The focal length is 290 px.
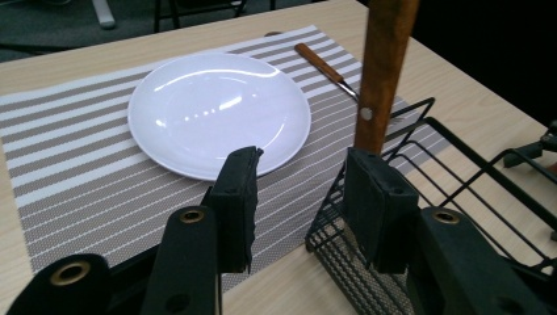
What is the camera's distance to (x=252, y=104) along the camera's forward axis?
348 mm

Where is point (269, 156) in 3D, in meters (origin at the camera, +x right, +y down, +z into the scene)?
(-0.007, 0.000, 0.298)

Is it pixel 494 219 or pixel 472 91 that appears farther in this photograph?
pixel 472 91

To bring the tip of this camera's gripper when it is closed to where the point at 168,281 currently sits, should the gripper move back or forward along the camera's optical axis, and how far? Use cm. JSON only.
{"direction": "back", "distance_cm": 6.2}

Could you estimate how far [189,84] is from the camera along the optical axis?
0.35 metres

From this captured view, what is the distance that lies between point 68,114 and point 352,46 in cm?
41.5

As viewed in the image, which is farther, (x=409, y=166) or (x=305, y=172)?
(x=409, y=166)

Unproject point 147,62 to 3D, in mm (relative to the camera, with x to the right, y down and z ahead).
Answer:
(-172, -126, 377)

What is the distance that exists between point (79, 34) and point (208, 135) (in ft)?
5.01

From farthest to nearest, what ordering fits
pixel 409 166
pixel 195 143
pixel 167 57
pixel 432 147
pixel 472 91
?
1. pixel 472 91
2. pixel 167 57
3. pixel 432 147
4. pixel 409 166
5. pixel 195 143

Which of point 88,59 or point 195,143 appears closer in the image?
point 195,143

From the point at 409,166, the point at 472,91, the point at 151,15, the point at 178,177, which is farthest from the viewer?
the point at 151,15

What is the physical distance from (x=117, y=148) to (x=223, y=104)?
0.12 metres

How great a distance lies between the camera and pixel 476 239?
6.0 centimetres

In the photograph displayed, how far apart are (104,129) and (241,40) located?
0.797ft

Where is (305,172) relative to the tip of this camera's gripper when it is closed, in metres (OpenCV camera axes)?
(0.020, 0.010, 0.192)

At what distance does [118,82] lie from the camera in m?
0.35

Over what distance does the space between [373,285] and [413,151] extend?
7.07 inches

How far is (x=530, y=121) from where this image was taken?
1.375ft

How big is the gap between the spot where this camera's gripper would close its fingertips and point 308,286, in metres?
0.16

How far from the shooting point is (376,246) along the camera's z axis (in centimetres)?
7.6

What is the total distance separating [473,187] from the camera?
32.9 cm

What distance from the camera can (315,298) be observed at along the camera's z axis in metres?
0.23

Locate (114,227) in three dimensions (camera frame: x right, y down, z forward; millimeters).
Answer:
(-138, 60, 240)

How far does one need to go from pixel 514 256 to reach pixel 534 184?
118mm

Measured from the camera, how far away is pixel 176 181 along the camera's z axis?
276 millimetres

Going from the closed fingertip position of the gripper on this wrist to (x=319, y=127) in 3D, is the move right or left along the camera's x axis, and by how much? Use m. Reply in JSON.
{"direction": "right", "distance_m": 0.041}
